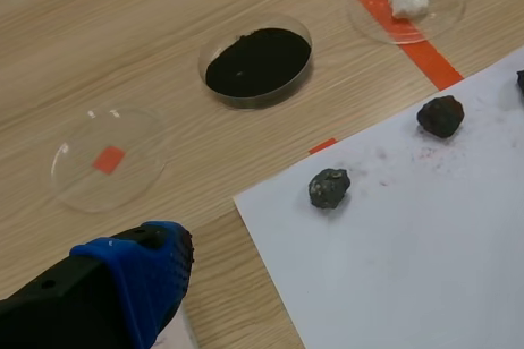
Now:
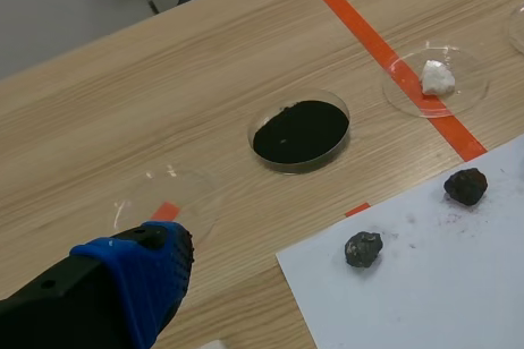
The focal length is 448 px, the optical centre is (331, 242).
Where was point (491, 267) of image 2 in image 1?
[469, 204]
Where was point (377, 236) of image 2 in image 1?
[343, 172]
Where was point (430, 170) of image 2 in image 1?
[402, 101]
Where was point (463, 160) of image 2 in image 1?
[437, 89]
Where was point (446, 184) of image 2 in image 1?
[419, 114]
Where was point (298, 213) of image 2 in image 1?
[257, 152]
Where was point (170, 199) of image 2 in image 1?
[114, 142]
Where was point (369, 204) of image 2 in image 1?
[335, 139]
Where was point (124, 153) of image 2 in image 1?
[60, 93]
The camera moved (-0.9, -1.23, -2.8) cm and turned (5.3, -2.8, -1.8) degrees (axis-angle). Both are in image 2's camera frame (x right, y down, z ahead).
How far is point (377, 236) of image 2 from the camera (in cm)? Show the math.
Same point in image 1: (343, 172)
Lens distortion: small
Without the rotation = (343, 172) rotated by (-5.3, 2.8, 1.8) degrees = (366, 215)
Shift in y = 215 - 236 = -21 px
Pixels from centre = 215 - 242 = -27 px
Depth = (focal length · move down - pixels from centre · move ahead) / shift = (448 · (-1.23) - (-27) · (-2.8)) / (-21) = (-551.04 - 75.6) / (-21) = -626.64 / (-21) = 29.8 cm
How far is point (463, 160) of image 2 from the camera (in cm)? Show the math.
Same point in image 1: (437, 89)
Lens distortion: small
Without the rotation = (437, 89) rotated by (-5.3, 2.8, 1.8) degrees = (461, 136)
Shift in y = 136 - 160 = -24 px
Pixels from centre = 136 - 242 = -106 px
Depth = (focal length · move down - pixels from centre · move ahead) / shift = (448 · (-1.23) - (-106) · (-2.8)) / (-24) = (-551.04 - 296.8) / (-24) = -847.84 / (-24) = 35.3 cm
